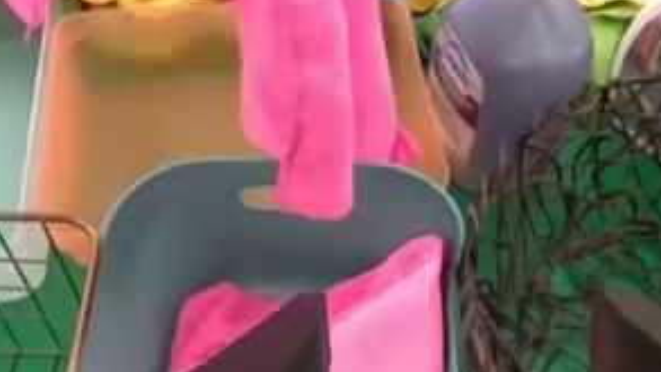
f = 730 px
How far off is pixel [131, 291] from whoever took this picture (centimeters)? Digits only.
40.0
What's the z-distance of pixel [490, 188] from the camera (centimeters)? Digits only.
40.9
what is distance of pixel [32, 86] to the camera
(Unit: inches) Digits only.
23.3
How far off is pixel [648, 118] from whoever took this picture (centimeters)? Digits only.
46.9
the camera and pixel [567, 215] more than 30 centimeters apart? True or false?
true
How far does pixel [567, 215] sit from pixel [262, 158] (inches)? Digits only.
9.0
